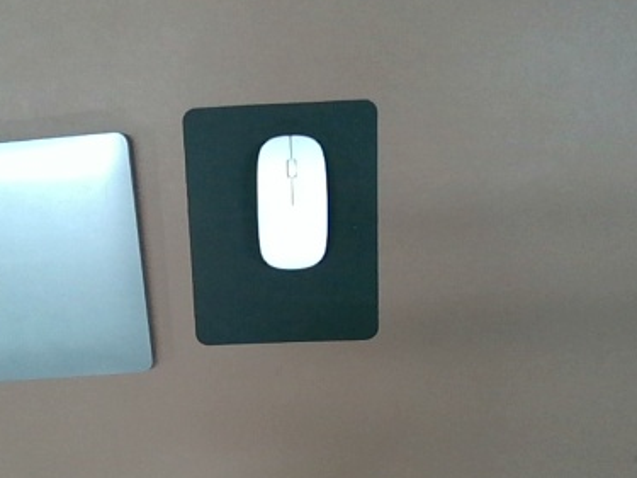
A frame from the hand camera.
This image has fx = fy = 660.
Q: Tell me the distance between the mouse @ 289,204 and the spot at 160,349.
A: approximately 6.9in
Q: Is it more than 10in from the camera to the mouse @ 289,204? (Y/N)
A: Y
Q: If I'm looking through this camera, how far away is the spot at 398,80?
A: approximately 22.5in
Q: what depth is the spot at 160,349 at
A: approximately 23.0in
